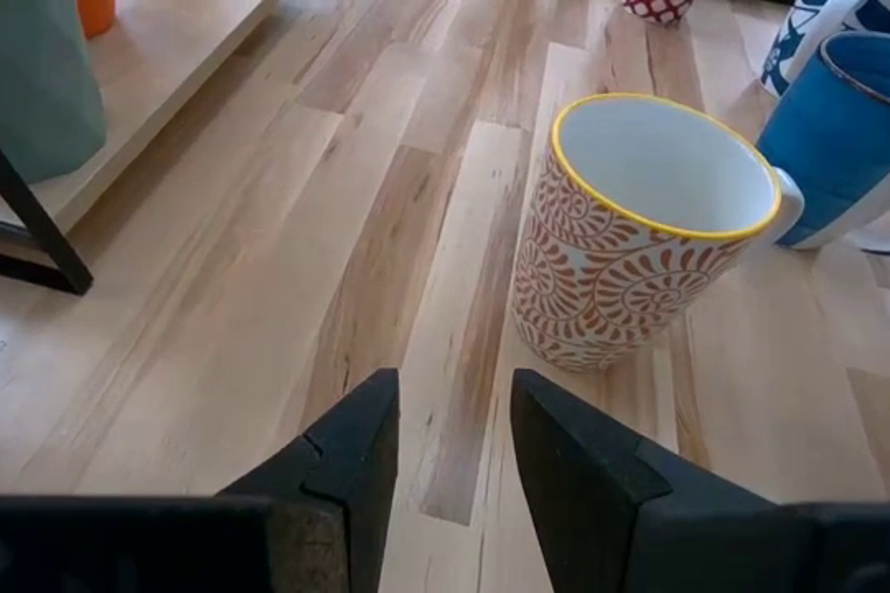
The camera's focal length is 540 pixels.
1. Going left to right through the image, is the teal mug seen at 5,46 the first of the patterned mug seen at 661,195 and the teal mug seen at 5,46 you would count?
yes
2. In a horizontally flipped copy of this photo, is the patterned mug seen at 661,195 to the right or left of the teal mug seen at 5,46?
left
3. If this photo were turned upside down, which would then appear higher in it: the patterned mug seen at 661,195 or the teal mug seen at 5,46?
the patterned mug
